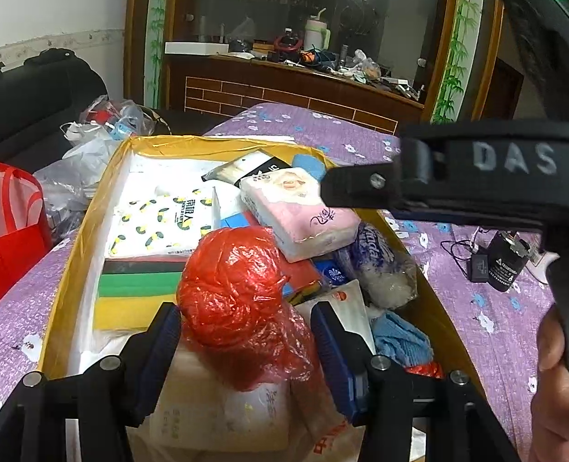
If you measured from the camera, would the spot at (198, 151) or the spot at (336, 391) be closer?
the spot at (336, 391)
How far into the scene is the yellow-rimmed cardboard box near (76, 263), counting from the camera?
about 0.13 metres
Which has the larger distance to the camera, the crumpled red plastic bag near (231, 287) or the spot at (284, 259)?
the spot at (284, 259)
